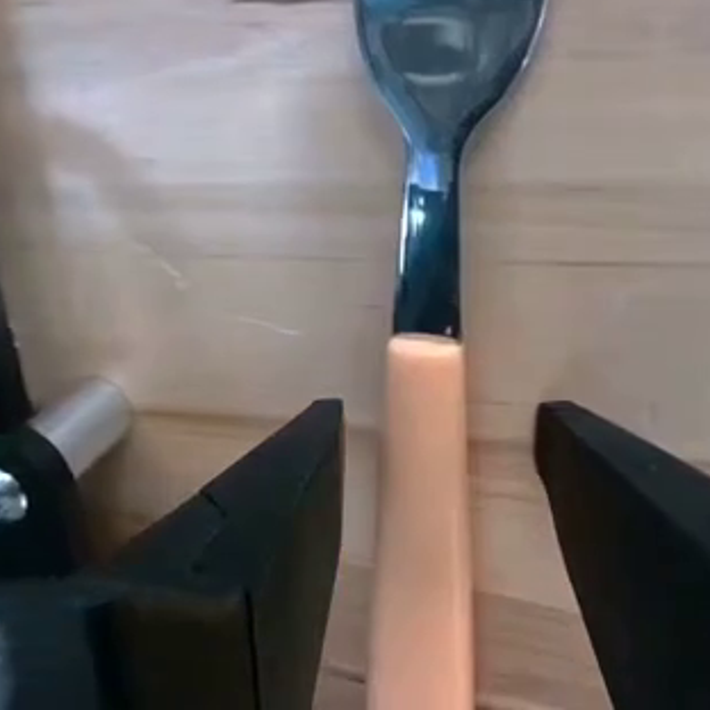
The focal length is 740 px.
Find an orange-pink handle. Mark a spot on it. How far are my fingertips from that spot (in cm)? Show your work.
Where the fingertips would meet: at (458, 436), depth: about 11.0 cm
Orange-pink handle: at (422, 665), depth: about 10.6 cm
Ahead = object depth - fingertip depth = 10.6 - 11.0 = -0.4 cm
Right of the fingertips: about -0.6 cm
Down from the fingertips: about 3.3 cm
Straight-line distance = sqrt(ahead^2 + right^2 + down^2) = sqrt((-0.4)^2 + (-0.6)^2 + 3.3^2) = 3.4 cm
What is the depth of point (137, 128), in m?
0.099
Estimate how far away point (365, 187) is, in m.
0.094
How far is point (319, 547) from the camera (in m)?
0.082
